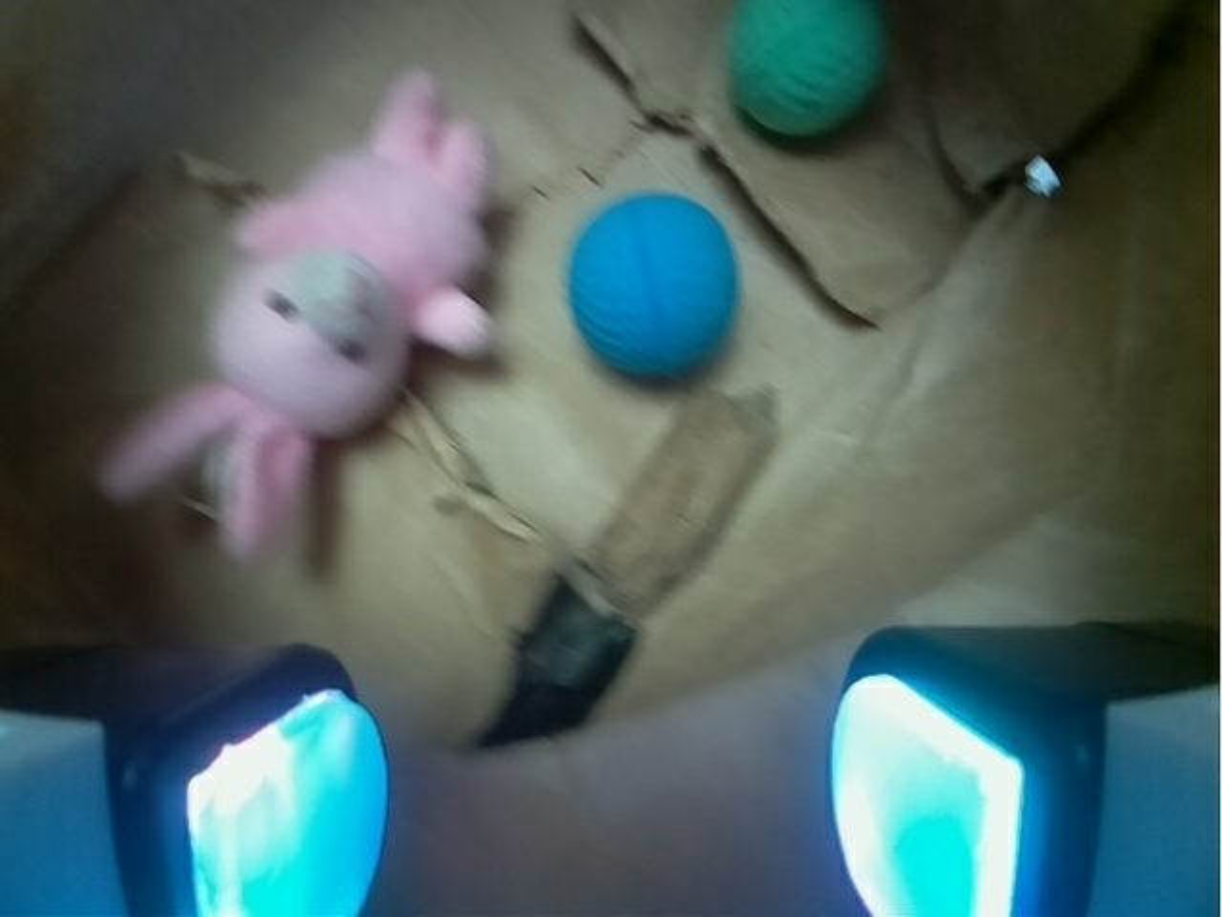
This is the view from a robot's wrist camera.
**If the photo were rotated 180 degrees, which side of the pink bunny would the blue ball be on, left or right? Format: JSON**
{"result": "left"}

**Pushing the pink bunny from its left side in the image, would it travel toward the middle or the edge of the photo? Format: JSON**
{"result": "the middle"}

